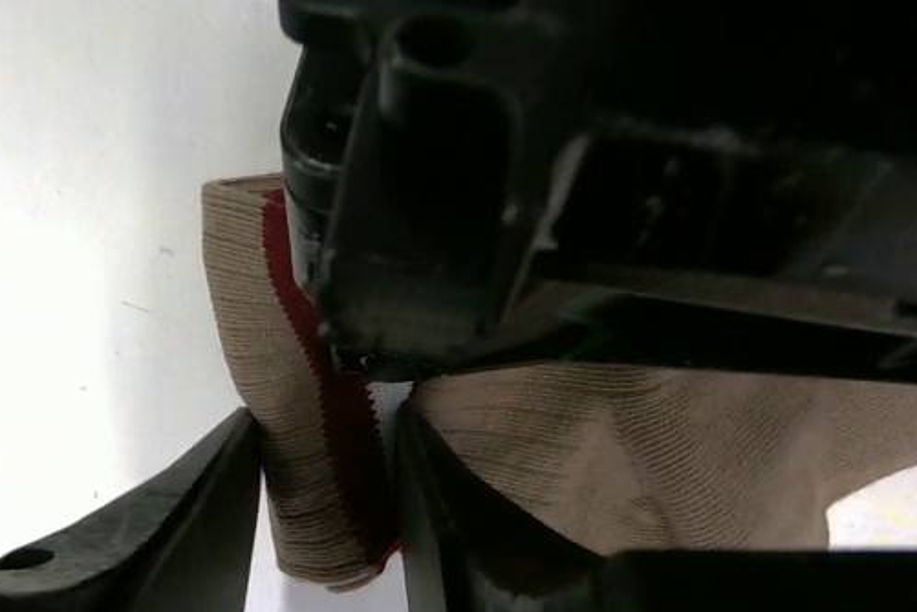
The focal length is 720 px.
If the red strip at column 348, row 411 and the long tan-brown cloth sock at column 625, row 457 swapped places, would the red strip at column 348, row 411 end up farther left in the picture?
No.
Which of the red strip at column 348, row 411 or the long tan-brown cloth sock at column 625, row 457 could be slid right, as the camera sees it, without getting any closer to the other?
The long tan-brown cloth sock.
